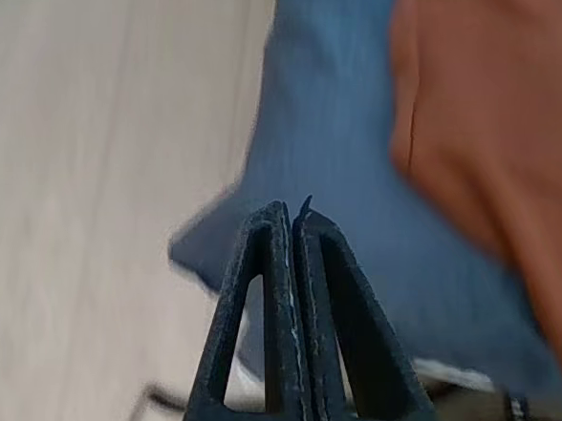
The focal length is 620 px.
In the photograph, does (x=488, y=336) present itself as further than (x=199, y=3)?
No

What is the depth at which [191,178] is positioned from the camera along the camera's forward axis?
33.27 inches

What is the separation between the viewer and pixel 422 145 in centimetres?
38.6

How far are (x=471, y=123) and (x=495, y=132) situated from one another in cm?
1.4

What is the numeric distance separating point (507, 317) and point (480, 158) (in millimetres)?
107

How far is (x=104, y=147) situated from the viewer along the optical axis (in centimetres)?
85.0

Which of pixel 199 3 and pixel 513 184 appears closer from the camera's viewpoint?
pixel 513 184

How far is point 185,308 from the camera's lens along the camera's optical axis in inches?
31.70

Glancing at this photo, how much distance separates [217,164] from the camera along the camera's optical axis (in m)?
0.851

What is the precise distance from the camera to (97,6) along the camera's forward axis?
90.5cm

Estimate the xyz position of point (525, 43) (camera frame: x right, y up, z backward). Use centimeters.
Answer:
(14.0, 9.6, -37.4)

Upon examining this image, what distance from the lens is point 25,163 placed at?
0.840 m

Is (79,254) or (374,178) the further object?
(79,254)

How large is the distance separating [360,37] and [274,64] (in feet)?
0.190

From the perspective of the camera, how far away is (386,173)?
1.287ft

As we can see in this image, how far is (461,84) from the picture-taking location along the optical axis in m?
0.383

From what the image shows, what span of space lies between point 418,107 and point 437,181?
47 millimetres

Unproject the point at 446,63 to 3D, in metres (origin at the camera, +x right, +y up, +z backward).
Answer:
(0.099, 0.089, -0.389)

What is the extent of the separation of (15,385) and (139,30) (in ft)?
1.723

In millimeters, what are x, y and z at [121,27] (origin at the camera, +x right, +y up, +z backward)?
(-233, 265, -896)

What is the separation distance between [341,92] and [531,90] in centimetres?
11.0
